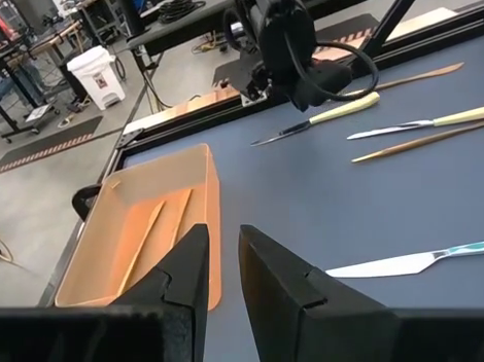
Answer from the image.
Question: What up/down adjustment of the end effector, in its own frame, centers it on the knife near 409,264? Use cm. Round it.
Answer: 13 cm down

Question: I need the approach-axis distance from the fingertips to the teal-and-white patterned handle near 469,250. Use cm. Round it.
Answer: roughly 16 cm

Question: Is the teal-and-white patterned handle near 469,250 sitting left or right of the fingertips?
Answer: right

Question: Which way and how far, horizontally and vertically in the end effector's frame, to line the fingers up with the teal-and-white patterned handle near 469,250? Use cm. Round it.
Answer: 24 cm to the right; 11 cm down

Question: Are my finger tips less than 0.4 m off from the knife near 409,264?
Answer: yes

